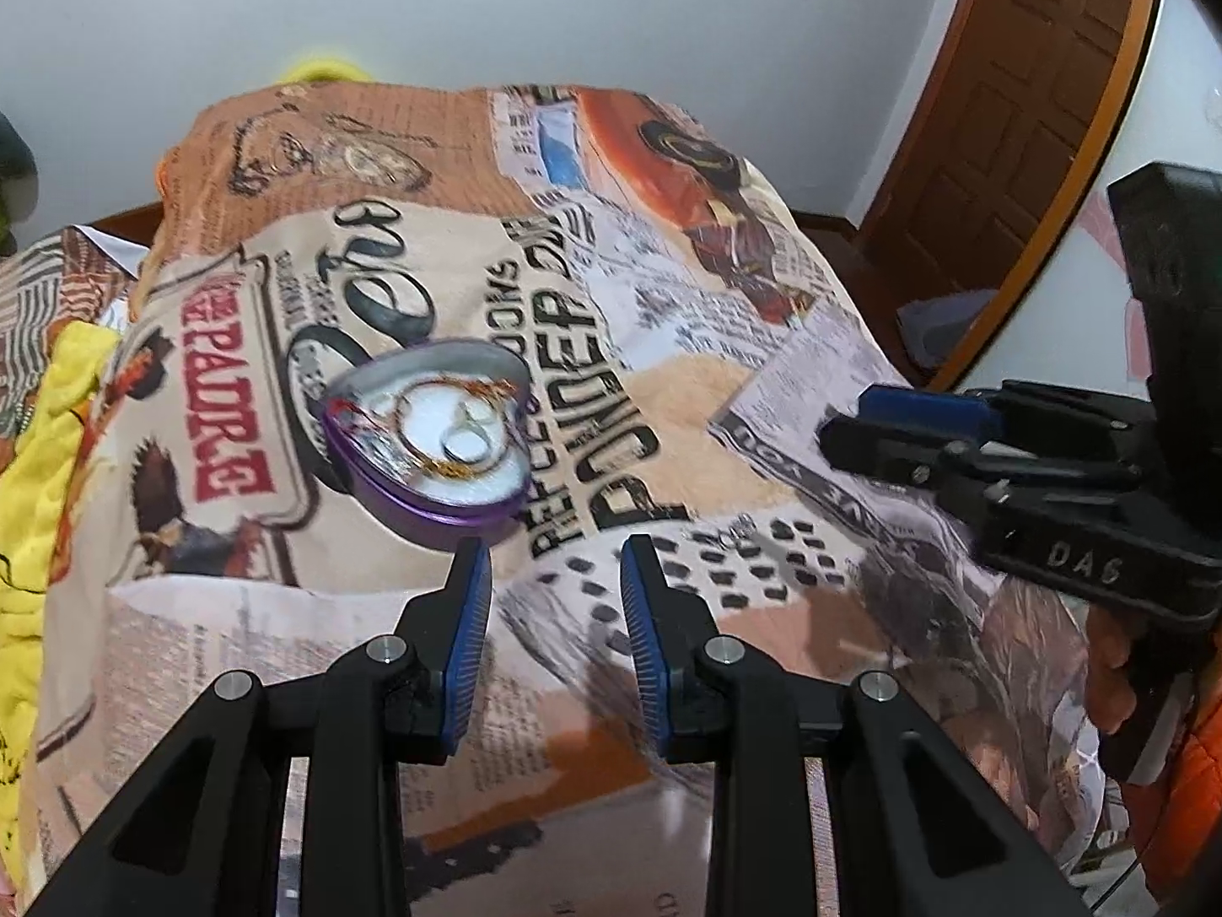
(1) What does the purple heart-shaped tin measure across?
Solution: 3.5 inches.
(2) Guess how far the printed blanket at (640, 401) is from the lens.
Solution: 10.5 inches.
